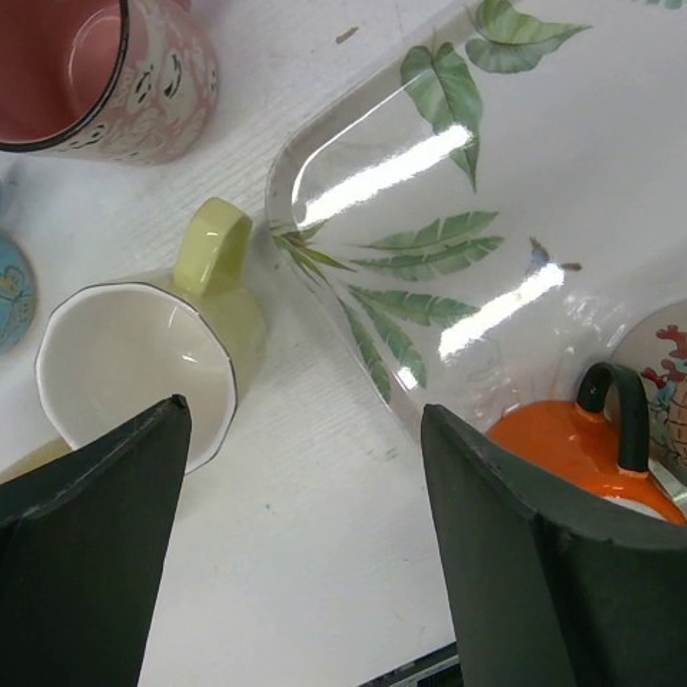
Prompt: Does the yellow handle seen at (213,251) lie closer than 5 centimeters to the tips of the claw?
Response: no

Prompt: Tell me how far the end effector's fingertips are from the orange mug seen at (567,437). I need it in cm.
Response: 18.5 centimeters

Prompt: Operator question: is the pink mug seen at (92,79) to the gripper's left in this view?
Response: yes

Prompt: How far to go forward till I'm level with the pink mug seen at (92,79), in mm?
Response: 211 millimeters

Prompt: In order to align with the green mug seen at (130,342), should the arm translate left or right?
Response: left

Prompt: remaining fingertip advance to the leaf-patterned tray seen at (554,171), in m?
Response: 0.171 meters

